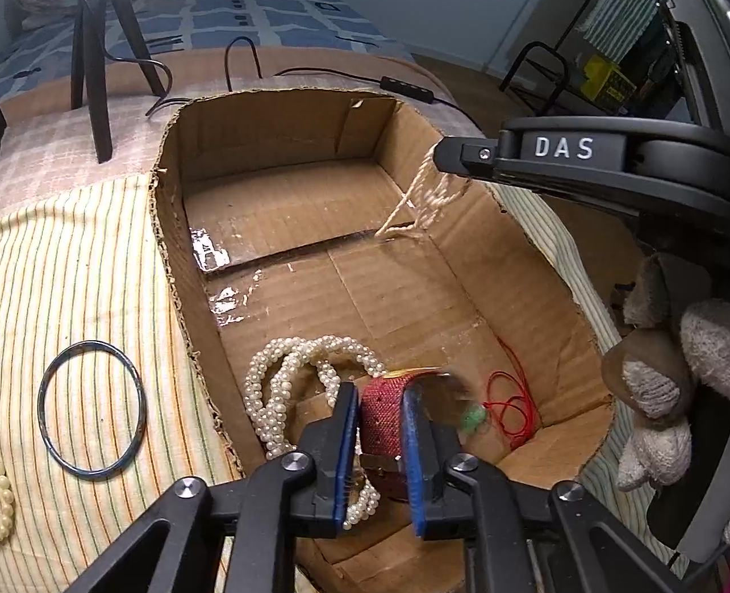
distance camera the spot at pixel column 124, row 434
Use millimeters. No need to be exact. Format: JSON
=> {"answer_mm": 129}
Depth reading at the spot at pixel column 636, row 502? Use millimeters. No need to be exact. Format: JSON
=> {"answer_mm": 179}
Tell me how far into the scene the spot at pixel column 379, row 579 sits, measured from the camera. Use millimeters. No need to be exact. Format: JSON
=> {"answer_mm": 105}
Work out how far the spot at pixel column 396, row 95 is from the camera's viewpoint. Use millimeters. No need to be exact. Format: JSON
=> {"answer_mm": 378}
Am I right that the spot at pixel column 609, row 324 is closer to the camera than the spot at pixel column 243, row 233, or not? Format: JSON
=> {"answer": false}
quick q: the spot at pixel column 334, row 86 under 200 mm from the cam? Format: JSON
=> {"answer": false}
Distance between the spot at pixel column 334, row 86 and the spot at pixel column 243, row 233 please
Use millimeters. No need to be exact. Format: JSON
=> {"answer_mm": 253}
